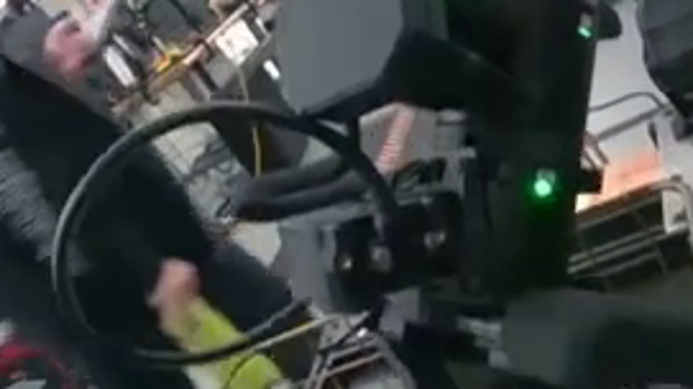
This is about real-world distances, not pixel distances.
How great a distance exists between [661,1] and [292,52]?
29.0cm

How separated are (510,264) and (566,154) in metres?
0.044

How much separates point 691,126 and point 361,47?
1.542ft

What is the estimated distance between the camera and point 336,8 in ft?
0.890

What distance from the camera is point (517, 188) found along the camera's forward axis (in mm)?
300

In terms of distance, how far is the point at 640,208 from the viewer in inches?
24.46

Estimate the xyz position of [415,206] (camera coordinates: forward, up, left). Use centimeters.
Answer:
(29.1, -0.5, -2.3)

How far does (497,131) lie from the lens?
0.304 metres

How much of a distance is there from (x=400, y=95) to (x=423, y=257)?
59mm

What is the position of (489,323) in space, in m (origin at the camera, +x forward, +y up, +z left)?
(0.312, -0.049, -0.053)

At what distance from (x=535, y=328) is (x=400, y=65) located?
0.295ft

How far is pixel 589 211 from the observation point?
646 mm

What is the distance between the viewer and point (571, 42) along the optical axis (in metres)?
0.304

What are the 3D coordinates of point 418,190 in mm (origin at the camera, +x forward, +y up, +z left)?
(300, 1, -25)

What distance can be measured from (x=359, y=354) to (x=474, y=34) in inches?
17.85

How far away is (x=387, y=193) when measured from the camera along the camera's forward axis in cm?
28.5

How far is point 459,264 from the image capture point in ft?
0.981

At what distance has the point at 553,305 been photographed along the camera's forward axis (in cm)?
25.7
